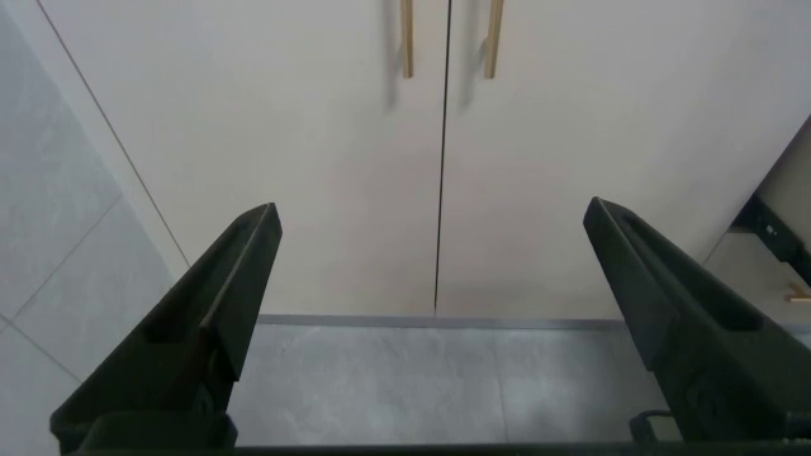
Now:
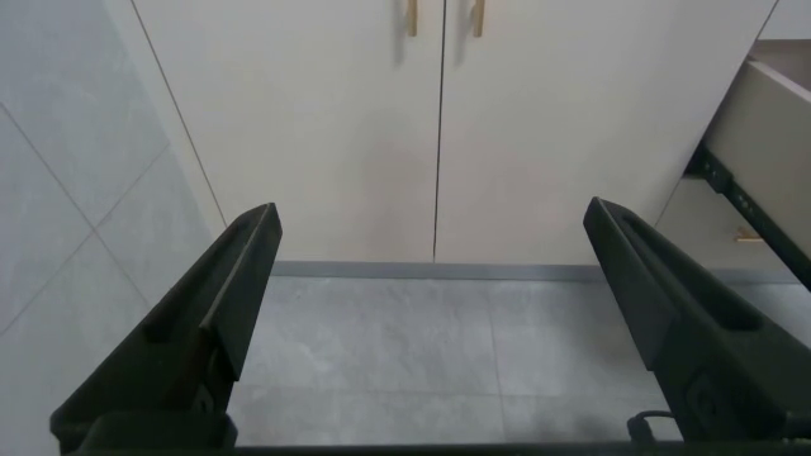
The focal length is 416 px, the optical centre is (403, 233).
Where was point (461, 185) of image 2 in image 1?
[467, 239]
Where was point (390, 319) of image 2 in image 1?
[386, 378]
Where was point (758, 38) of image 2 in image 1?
out of view
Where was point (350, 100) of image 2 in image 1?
[333, 148]
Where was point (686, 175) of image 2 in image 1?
[732, 228]
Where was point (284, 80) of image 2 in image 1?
[253, 125]
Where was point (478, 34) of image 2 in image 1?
[489, 76]
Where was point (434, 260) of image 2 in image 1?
[435, 314]
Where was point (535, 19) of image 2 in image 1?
[561, 55]
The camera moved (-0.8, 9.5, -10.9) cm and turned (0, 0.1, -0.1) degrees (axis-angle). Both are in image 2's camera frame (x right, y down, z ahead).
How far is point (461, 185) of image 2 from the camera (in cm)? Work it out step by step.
Match in image 1: (467, 239)
Lens distortion: small
Corrected for the turn = (467, 239) rotated by (0, -0.1, 0.1) degrees = (466, 239)
Disparity in y = 239 - 185 = 54 px
Pixels from centre = 239 - 233 = 6 px
Depth = (focal length * move down - pixels from centre * move ahead) / disparity = (416 * 9.5 - 6 * (-10.9)) / 54 = (3952 - (-65.4)) / 54 = 4017.4 / 54 = 74.4 cm
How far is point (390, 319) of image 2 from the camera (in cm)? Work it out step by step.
Match in image 1: (386, 378)
Lens distortion: small
Corrected for the turn = (386, 378) rotated by (0, -0.1, 0.1) degrees = (385, 378)
Disparity in y = 378 - 319 = 59 px
Pixels from centre = 378 - 233 = 145 px
Depth = (focal length * move down - pixels from centre * move ahead) / disparity = (416 * 9.5 - 145 * (-10.9)) / 59 = (3952 - (-1580.5)) / 59 = 5532.5 / 59 = 93.8 cm
